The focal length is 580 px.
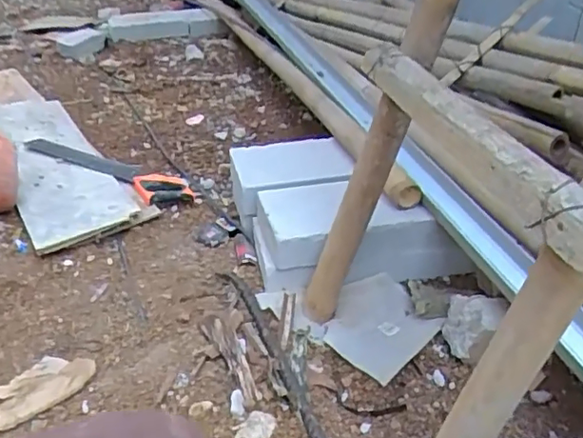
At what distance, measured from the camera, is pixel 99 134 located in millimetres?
1736

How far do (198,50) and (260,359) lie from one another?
155.9 cm

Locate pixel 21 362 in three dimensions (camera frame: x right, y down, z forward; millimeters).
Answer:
(-481, 255, 1042)

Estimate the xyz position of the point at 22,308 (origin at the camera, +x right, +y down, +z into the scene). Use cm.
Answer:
(-52.3, 17.3, 113.6)

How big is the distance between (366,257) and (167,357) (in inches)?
17.02

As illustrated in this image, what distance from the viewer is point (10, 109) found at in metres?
1.74

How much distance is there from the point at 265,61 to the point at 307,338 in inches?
49.97

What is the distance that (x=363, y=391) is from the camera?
0.98 meters

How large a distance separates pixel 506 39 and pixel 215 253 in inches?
34.37

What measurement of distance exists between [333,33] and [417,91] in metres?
1.20

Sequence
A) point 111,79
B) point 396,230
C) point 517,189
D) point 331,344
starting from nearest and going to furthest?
1. point 517,189
2. point 331,344
3. point 396,230
4. point 111,79

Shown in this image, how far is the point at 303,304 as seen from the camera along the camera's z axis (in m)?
1.13

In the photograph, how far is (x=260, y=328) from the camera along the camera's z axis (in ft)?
3.51

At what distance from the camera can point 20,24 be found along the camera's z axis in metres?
2.50

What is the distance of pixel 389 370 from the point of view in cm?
100.2

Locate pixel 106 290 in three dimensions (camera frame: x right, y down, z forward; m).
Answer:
(-0.367, 0.143, 1.160)

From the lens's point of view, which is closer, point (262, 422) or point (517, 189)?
point (517, 189)

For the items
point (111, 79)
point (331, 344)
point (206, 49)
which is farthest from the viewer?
point (206, 49)

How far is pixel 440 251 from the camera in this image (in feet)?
3.83

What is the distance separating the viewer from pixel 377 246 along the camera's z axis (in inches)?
45.89

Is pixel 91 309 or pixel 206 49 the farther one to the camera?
pixel 206 49

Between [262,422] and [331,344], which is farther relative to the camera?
[331,344]

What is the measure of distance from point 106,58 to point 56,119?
48.8 centimetres
